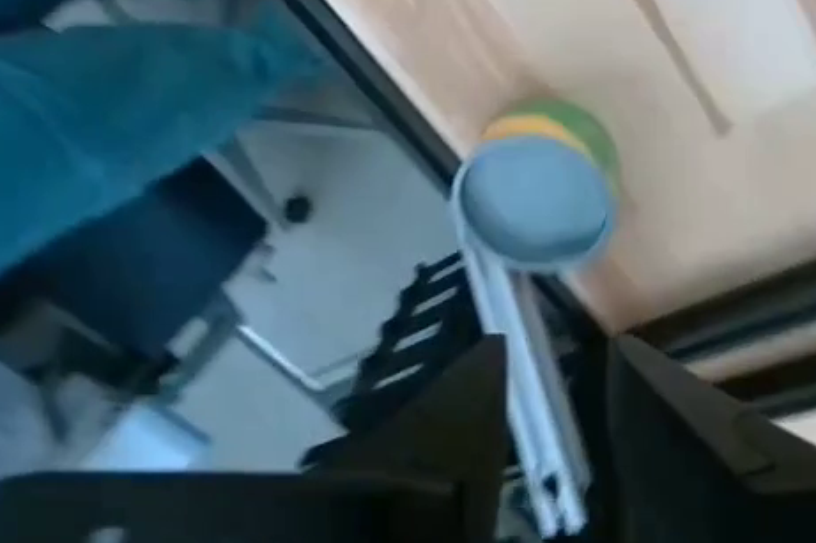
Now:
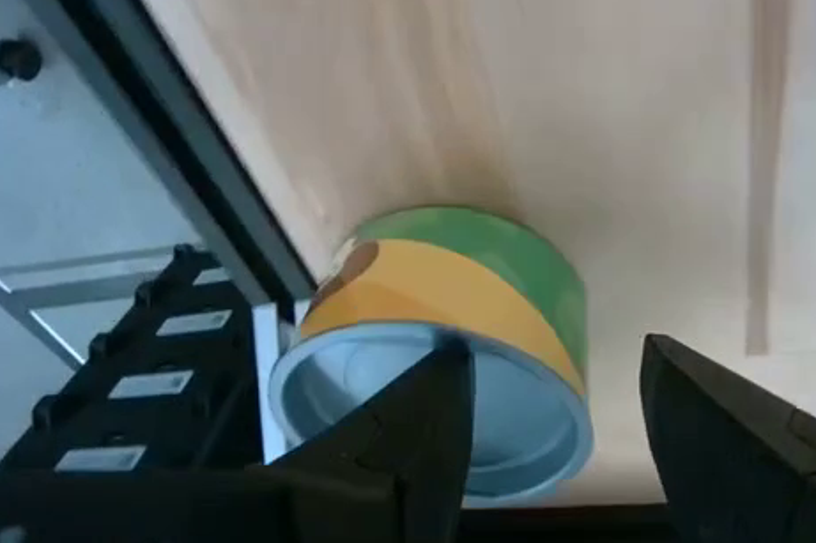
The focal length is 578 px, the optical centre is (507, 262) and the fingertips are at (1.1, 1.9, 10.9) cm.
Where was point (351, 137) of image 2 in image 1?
[465, 85]
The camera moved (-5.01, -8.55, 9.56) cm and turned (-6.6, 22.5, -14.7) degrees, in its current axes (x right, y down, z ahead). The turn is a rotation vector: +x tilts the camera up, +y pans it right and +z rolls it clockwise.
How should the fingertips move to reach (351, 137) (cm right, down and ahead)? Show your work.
In image 1: (465, 85)
Lens distortion: small
Corrected for the turn = (465, 85) rotated by (6.6, -22.5, 14.7) degrees = (278, -51)
Shift in y = -51 - 137 = -188 px
Pixels from centre = -51 - 262 = -313 px
Depth = (focal length × move down - pixels from centre × move ahead) / shift = (578 × (-8.55) - (-313) × 9.56) / (-188) = (-4941.9 - (-2992.28)) / (-188) = -1949.62 / (-188) = 10.4 cm
Right of the camera = (x - centre x) × depth / focal length = (351 - 507) × 10.4 / 578 = -2.8 cm
Down from the camera = (y - centre y) × depth / focal length = (137 - 262) × 10.4 / 578 = -2.2 cm
Offset = (right, down, depth) - fingertips = (-2.8, -2.2, 10.4) - (1.1, 1.9, 10.9) = (-3.9, -4.1, -0.5) cm
Between the fingers? no
